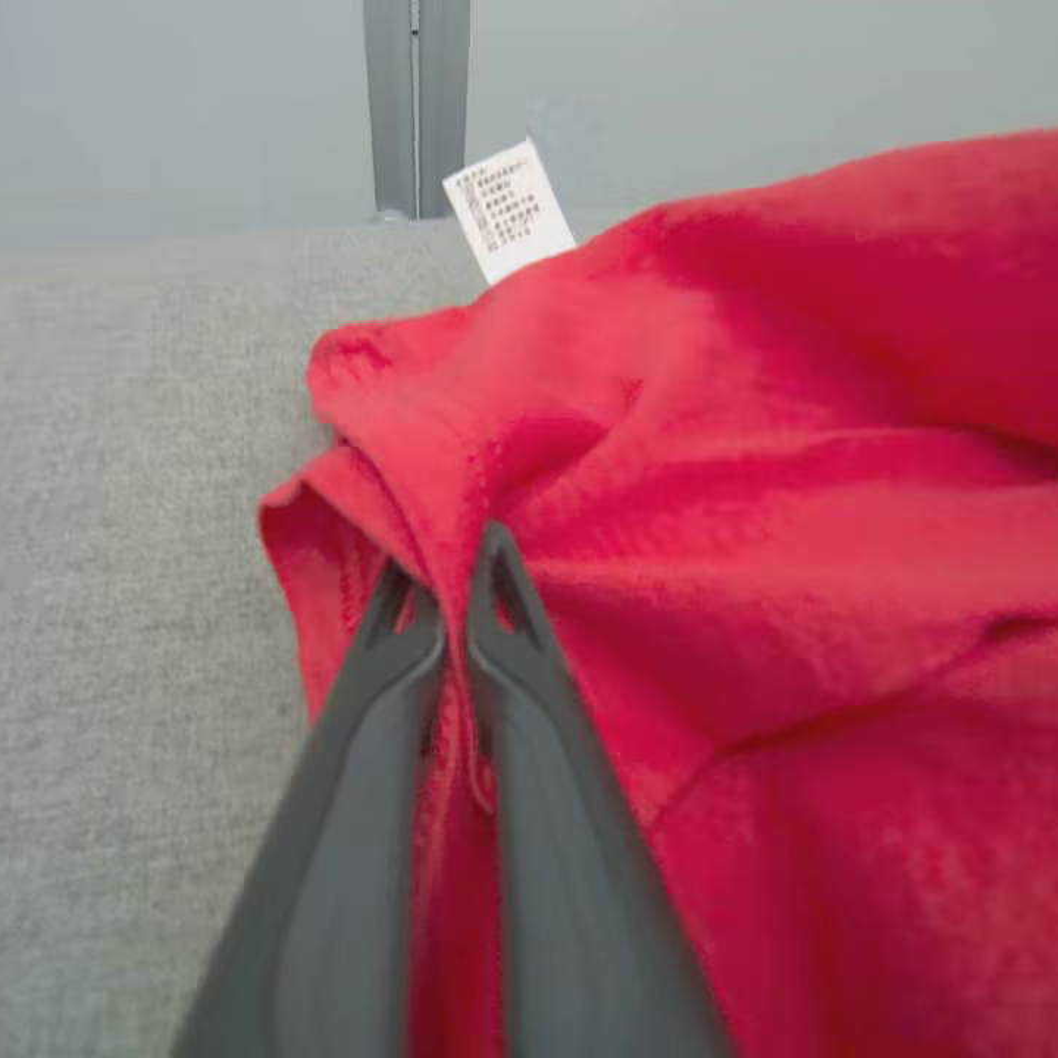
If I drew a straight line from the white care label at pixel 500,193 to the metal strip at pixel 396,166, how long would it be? ~42.3 cm.
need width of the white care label ~2.6 cm.
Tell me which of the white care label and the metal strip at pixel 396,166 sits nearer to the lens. The white care label.
